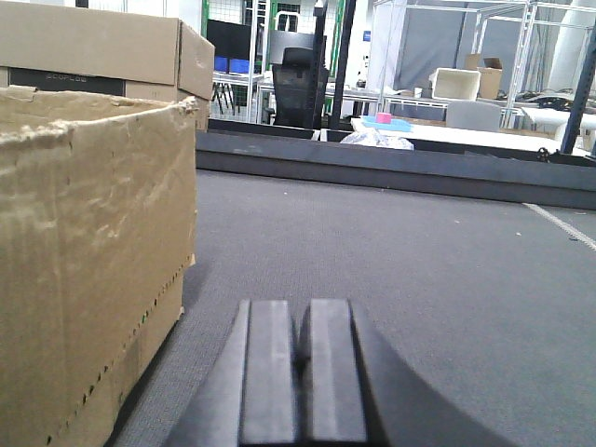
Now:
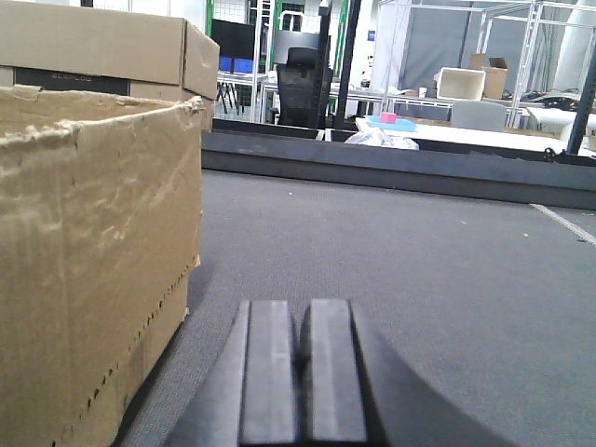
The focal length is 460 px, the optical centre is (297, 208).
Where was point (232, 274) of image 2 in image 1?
[227, 273]
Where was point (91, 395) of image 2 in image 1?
[86, 391]
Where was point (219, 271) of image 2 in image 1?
[214, 270]
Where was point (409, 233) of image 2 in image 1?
[403, 232]
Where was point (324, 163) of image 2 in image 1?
[319, 163]
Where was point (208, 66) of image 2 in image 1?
[203, 66]
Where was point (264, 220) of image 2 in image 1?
[259, 219]
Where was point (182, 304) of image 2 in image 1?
[177, 302]
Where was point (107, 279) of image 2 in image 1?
[102, 277]
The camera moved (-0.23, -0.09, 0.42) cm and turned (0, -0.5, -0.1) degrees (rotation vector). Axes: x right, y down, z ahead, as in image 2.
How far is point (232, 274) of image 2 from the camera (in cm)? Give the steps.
Same point in image 1: (227, 273)
Lens distortion: small
Without the rotation = (227, 273) rotated by (0, 0.5, 0.1) degrees = (231, 273)
Disparity in x = 231 - 232 = -1 px, too small to triangulate
Depth by eye ≈ 53.7 cm
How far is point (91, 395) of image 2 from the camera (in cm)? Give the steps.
Same point in image 1: (86, 391)
Lens distortion: small
Without the rotation = (86, 391) rotated by (0, 0.5, 0.1) degrees = (91, 390)
Disparity in y = 390 - 395 = -5 px, too small to triangulate
Depth by eye ≈ 24.7 cm
